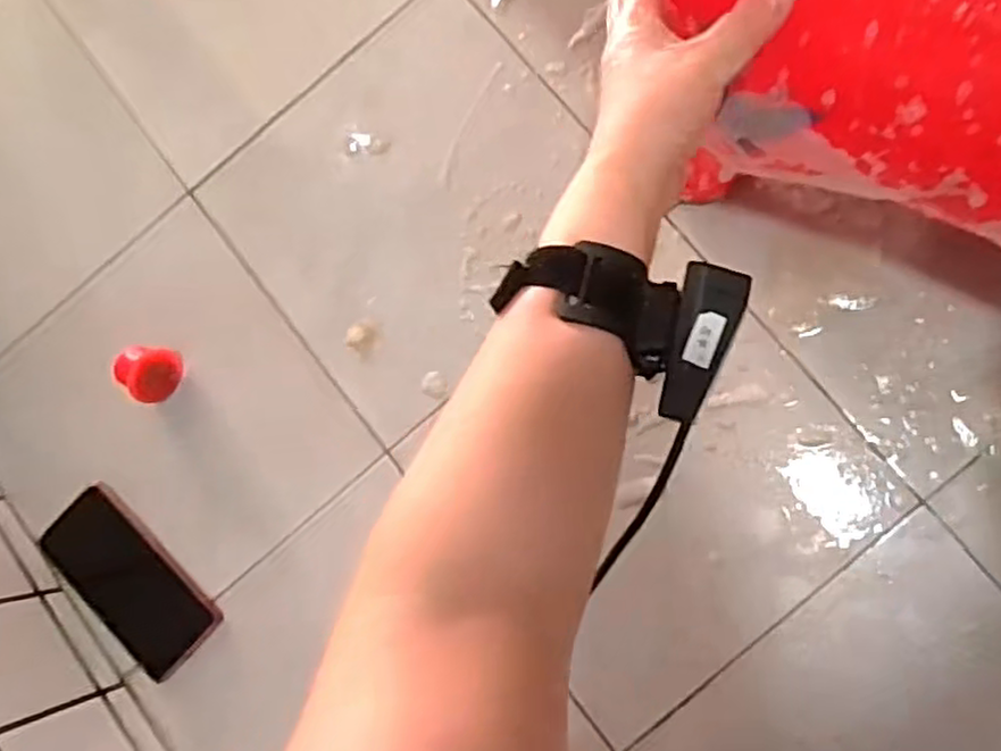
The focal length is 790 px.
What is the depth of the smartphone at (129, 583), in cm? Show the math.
Edges: (63, 510), (192, 654)
Physical size parallel to the image plane ≈ 16.0 cm
Size in pixels = √((192 - 63)² + (654 - 510)²) = 193 px
Depth = focal length × physical size / size in pixels = 790 × 16.0 / 193 = 65.5 cm
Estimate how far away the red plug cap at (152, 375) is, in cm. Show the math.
Edges: (111, 373), (184, 373)
Physical size parallel to the image plane ≈ 6.2 cm
Size in pixels = 184 - 111 = 73 px
Depth = focal length × physical size / size in pixels = 790 × 6.2 / 73 = 67.1 cm
